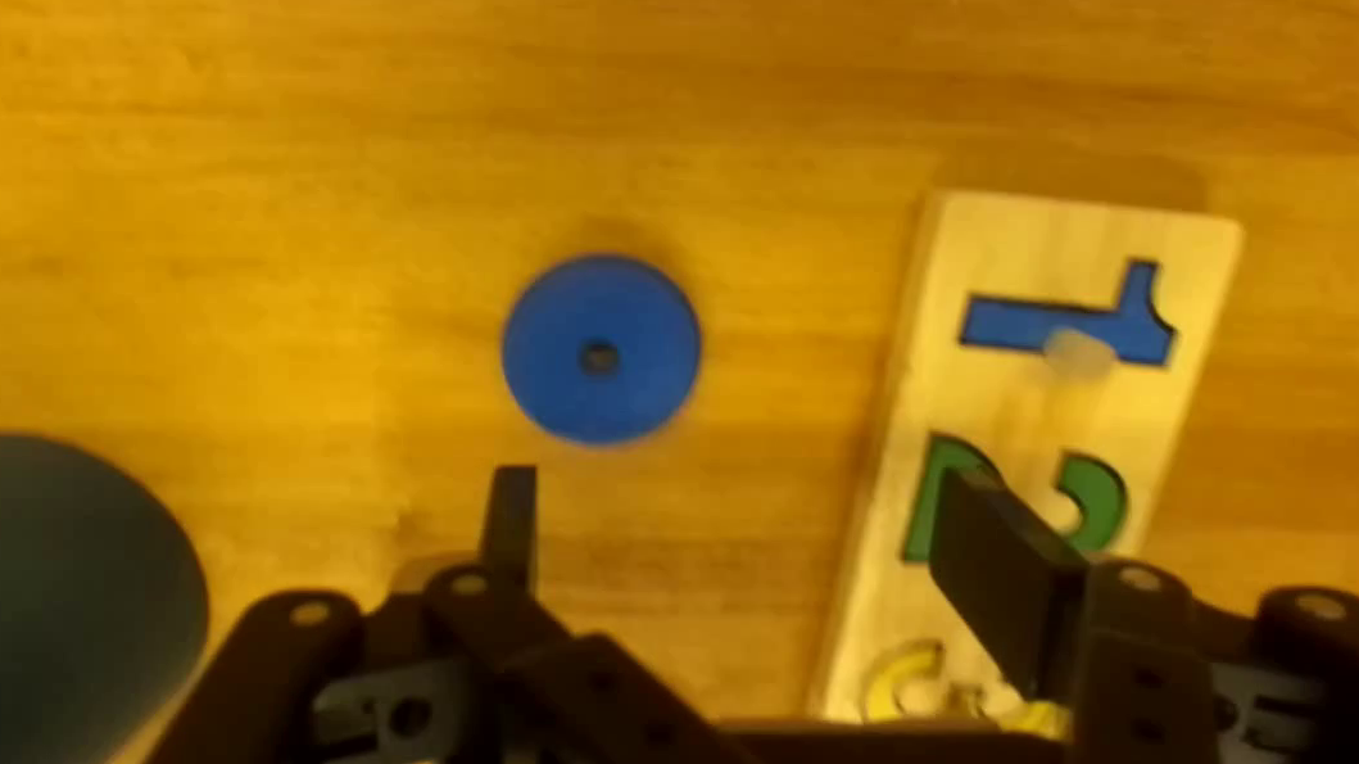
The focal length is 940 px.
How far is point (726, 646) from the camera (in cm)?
21.2
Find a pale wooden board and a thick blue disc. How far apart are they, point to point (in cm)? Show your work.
Pale wooden board: pixel (1034, 249), depth: about 17.5 cm
Thick blue disc: pixel (602, 339), depth: about 18.2 cm
Difference across the image: about 8.2 cm
Depth difference = 18.2 - 17.5 = 0.7 cm
Distance = sqrt(difference across the image^2 + depth difference^2) = sqrt(8.2^2 + 0.7^2) = 8.2 cm
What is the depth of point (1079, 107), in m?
0.173
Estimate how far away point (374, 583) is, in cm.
21.0
